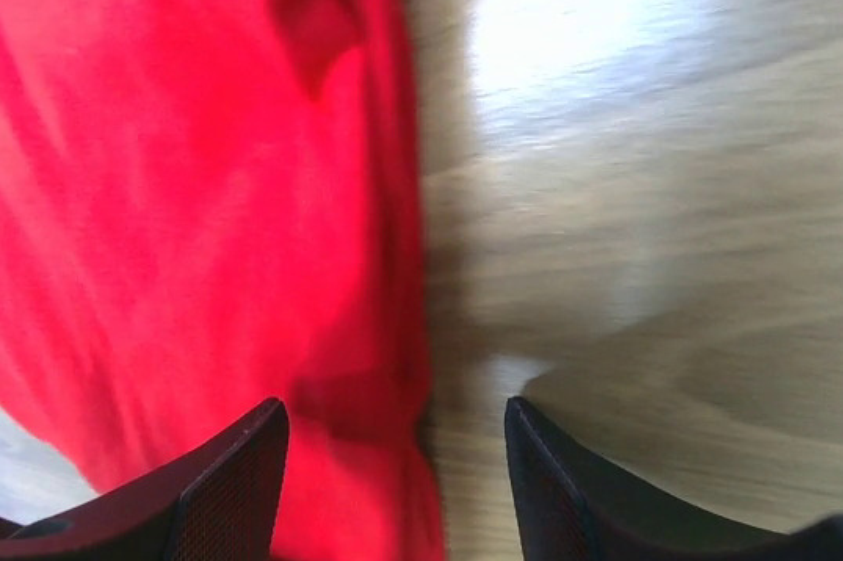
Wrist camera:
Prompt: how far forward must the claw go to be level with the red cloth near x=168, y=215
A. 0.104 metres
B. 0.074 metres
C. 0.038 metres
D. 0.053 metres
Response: D

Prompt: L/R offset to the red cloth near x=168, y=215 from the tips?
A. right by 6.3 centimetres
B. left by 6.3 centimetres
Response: B

